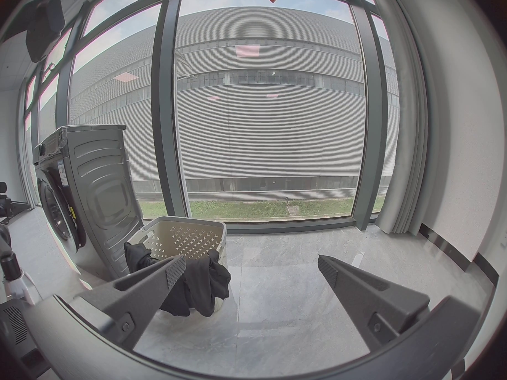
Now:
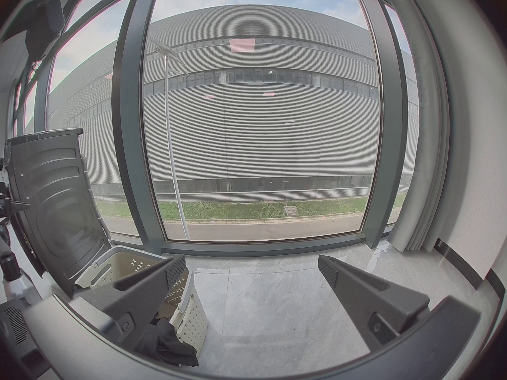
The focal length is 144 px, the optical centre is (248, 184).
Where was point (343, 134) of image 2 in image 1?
[337, 132]
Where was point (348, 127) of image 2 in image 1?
[342, 127]
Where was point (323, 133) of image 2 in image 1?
[320, 131]
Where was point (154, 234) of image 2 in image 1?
hidden
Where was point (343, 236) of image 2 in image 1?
[340, 221]
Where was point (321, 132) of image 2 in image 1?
[318, 131]
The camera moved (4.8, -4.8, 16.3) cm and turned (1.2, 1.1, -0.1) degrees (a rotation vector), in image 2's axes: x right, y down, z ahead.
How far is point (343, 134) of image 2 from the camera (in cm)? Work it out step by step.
In image 1: (337, 132)
Lens distortion: too large to triangulate
Depth ≈ 74.4 cm
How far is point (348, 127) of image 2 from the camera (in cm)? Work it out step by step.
In image 1: (342, 127)
Lens distortion: too large to triangulate
Depth ≈ 73.1 cm
